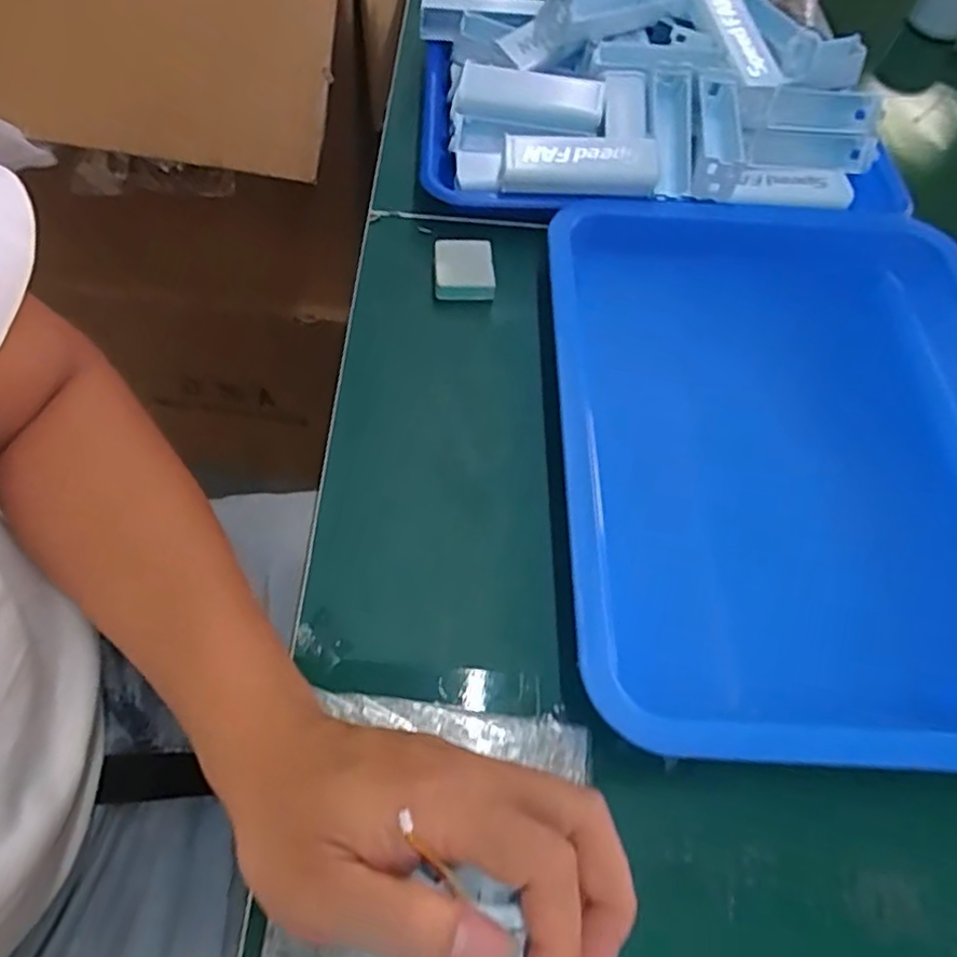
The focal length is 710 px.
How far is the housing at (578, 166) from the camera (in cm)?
46.6
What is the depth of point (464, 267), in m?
0.451
